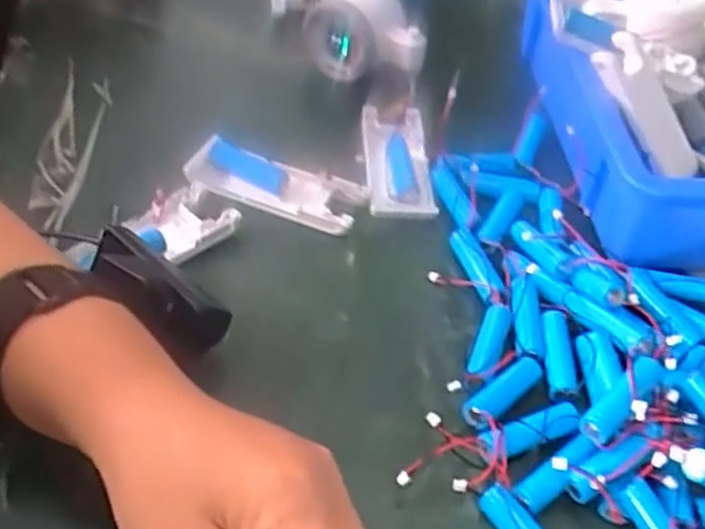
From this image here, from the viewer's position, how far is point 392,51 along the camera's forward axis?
563 millimetres

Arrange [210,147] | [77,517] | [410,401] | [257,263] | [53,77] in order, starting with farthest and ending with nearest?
[53,77], [210,147], [257,263], [410,401], [77,517]

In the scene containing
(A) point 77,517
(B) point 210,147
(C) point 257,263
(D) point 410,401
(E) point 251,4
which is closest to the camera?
(A) point 77,517

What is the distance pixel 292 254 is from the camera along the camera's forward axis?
454 millimetres

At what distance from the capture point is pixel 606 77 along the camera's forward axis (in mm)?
465

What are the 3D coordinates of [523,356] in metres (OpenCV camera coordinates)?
(0.086, 0.046, 0.398)

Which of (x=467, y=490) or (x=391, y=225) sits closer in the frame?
(x=467, y=490)

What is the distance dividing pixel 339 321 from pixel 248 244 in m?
0.074

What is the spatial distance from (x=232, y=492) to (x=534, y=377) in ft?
0.594

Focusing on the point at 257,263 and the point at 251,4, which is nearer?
the point at 257,263

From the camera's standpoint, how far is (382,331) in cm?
41.9

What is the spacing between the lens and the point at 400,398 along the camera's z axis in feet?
1.269

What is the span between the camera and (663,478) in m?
0.346

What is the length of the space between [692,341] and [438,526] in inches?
6.69

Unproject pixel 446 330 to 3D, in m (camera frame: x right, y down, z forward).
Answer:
(0.050, 0.035, 0.424)

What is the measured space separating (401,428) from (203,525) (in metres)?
0.125

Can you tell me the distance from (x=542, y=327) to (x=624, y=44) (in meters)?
0.187

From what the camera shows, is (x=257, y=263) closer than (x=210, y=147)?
Yes

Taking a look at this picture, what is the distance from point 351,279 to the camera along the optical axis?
0.444m

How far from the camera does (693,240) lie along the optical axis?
1.447 feet

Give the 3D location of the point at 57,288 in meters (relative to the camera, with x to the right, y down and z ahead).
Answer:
(-0.119, 0.010, 0.334)

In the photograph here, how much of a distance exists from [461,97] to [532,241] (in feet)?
1.168

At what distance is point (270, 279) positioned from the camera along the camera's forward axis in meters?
0.436
